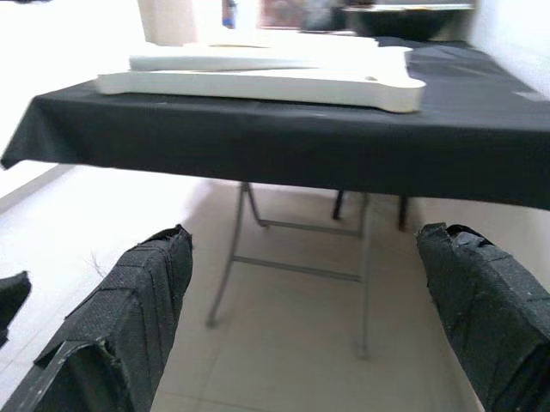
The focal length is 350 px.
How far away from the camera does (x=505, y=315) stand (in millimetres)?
67

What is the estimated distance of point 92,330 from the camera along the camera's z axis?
0.198 feet

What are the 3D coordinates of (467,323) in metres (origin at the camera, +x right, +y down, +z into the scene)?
(0.044, 0.027, 0.079)

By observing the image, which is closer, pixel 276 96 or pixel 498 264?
pixel 498 264

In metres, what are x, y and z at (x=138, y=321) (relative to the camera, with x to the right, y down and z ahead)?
(-0.027, 0.024, 0.069)

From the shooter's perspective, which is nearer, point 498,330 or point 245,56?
point 498,330

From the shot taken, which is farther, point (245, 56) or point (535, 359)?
point (245, 56)

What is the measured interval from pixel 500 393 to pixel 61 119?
0.701 meters

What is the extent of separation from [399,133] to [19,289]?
43.5 cm

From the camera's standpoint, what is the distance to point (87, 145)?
606 mm

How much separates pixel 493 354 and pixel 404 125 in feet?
1.395

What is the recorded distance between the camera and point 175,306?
0.089 meters

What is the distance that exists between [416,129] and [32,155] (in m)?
0.631

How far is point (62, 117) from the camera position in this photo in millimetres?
601

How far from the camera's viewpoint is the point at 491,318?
71 mm

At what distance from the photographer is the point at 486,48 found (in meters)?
0.877

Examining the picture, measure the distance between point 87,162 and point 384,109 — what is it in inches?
20.21

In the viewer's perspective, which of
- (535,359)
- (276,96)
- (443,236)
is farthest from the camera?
(276,96)

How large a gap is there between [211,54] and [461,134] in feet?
1.328

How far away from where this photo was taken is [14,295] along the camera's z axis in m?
0.263

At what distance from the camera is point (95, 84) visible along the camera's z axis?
2.280 feet

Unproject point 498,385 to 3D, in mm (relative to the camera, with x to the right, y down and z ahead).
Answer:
(44, 36, 69)

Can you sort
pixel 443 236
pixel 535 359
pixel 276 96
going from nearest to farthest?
1. pixel 535 359
2. pixel 443 236
3. pixel 276 96
